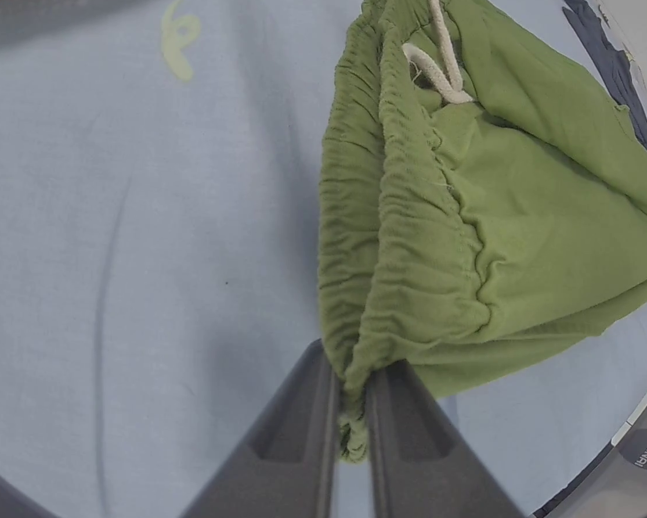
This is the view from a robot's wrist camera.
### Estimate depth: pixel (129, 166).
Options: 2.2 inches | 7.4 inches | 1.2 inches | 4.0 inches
4.0 inches

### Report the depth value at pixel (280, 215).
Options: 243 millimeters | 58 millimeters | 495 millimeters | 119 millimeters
119 millimeters

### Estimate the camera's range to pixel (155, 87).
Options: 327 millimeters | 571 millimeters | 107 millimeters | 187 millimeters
107 millimeters

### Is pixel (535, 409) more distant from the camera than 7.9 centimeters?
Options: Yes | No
Yes

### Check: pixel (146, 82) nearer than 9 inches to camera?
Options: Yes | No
Yes

